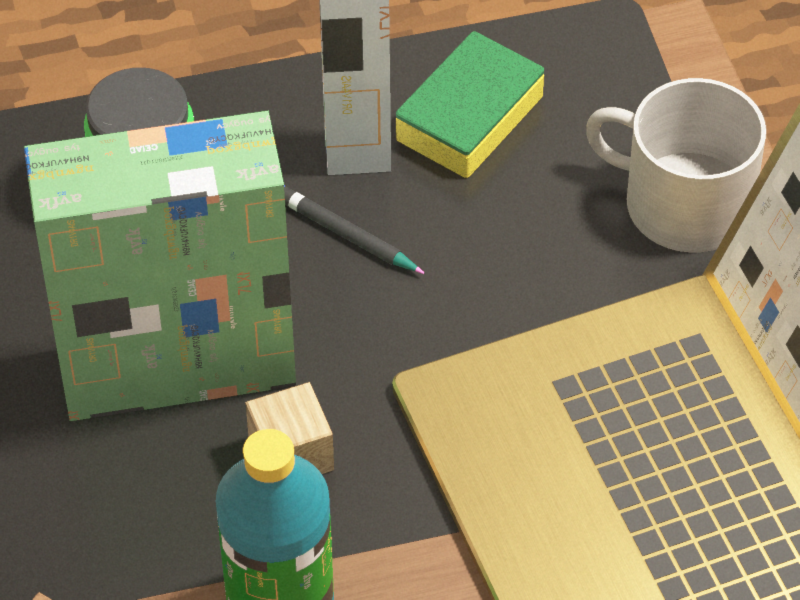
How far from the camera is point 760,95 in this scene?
121.57 inches

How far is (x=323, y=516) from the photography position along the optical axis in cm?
168.7

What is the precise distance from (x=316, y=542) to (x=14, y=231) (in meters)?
0.413

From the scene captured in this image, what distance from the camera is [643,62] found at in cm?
207.3

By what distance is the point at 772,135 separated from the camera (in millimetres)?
3053

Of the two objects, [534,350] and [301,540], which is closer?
[301,540]

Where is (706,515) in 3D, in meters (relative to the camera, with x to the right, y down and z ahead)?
(0.201, 0.141, 1.817)

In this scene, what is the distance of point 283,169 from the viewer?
79.23 inches

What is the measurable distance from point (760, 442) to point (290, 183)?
0.398 metres

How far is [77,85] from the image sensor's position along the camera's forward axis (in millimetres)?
3102

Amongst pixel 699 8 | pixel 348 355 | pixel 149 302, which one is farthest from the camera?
pixel 699 8

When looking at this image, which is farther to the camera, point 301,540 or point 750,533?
point 750,533

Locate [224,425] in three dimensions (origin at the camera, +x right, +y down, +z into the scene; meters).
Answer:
(-0.119, 0.085, 1.877)

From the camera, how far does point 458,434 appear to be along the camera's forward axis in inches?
73.13

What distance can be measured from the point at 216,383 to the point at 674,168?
0.380 metres

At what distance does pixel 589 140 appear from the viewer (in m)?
1.979

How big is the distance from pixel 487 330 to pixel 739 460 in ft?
0.666

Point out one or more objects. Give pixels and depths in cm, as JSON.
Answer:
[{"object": "box", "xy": [165, 263], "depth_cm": 176.2}, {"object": "sponge", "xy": [469, 104], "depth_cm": 200.7}]
